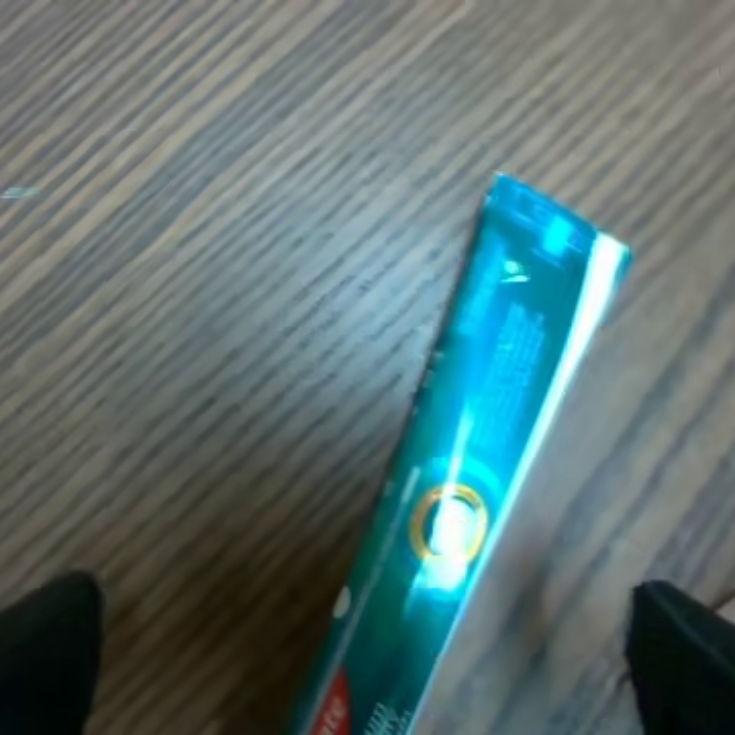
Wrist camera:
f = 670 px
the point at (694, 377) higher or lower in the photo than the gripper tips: Higher
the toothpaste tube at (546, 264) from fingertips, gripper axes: Right: 3.6 cm, then up: 3.2 cm, then forward: 5.8 cm
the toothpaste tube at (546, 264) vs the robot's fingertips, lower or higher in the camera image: Higher
